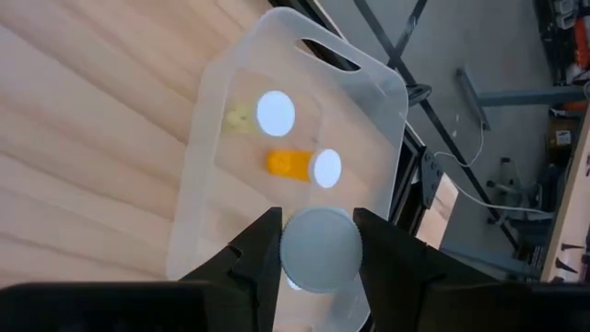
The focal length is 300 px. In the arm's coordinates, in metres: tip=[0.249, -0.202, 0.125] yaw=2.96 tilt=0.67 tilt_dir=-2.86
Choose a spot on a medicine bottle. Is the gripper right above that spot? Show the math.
Medicine bottle: at (321, 249)
Spot straight below the gripper: (204, 182)
Gap right in the picture ~ -0.011 m (measured in the arm's xy plane; from this camera angle, the point appears right of the landing spot)
Gap up in the picture ~ -0.005 m
Picture right, in the arm's axes = (cos(yaw), sin(yaw)) = (cos(2.96), sin(2.96)) = (-0.984, 0.181)
Picture up, in the arm's axes = (-sin(yaw), cos(yaw)) = (-0.181, -0.984)
Move = gap right * picture right + gap up * picture up = -0.011 * (-0.984, 0.181) + (-0.005) * (-0.181, -0.984) = (0.012, 0.003) m
Goal = tip + move = (0.249, -0.202) + (0.012, 0.003) = (0.261, -0.199) m
Length of the move = sqrt(0.012**2 + 0.003**2) = 0.012 m
Lined up (within 0.02 m)? 0.012 < 0.02, so yes
